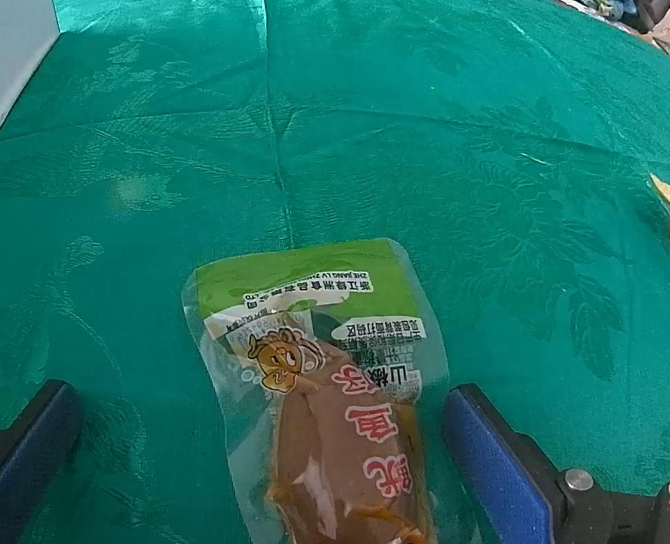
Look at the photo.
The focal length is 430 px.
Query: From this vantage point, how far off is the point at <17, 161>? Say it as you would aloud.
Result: Fifteen centimetres
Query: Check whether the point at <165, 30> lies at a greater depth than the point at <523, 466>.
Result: Yes
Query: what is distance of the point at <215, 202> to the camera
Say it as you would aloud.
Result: Fifteen centimetres
